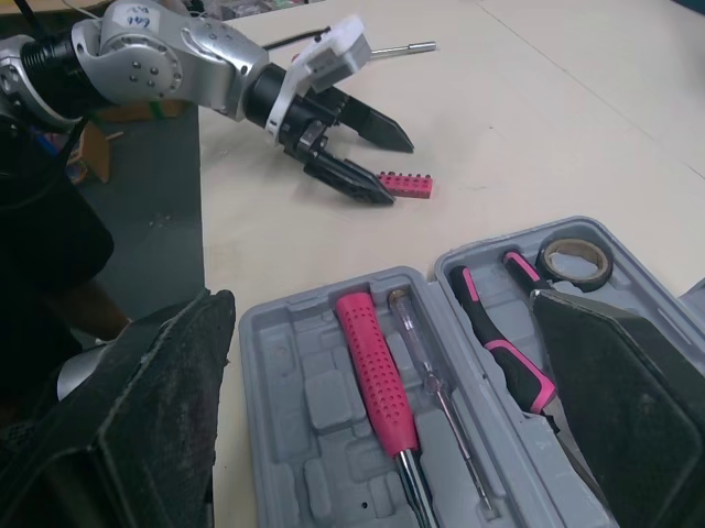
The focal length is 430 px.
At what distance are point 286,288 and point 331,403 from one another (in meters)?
0.104

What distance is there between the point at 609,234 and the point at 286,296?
8.79 inches

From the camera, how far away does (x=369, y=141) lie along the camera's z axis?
0.404 meters

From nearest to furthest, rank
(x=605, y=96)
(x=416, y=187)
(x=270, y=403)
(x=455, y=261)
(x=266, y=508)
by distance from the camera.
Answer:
(x=266, y=508), (x=270, y=403), (x=455, y=261), (x=416, y=187), (x=605, y=96)

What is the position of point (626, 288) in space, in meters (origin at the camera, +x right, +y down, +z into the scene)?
(0.174, 0.015, 0.272)

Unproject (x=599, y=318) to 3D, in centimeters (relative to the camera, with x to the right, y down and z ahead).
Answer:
(4.3, 0.9, 7.5)

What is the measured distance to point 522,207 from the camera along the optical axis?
342mm

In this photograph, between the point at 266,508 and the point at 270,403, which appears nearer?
the point at 266,508

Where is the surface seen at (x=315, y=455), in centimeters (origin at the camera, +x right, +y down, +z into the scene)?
(-1.9, 10.0, 22.6)

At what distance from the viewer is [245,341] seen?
26.6 centimetres

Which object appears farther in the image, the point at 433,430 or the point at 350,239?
the point at 350,239

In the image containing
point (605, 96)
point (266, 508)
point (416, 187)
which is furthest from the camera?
point (605, 96)

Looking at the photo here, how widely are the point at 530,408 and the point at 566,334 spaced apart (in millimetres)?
159

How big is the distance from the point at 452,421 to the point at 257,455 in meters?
0.103

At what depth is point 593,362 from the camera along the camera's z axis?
0.251 ft

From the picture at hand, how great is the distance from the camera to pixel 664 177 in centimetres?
35.0

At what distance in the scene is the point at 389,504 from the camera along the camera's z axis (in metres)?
0.207

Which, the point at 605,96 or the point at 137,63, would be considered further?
the point at 605,96

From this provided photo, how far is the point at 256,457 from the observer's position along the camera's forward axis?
22.3 centimetres

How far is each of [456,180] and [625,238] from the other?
0.135 meters

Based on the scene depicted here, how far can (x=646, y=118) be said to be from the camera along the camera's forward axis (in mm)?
407

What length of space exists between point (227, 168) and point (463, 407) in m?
0.309

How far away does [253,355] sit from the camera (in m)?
0.260
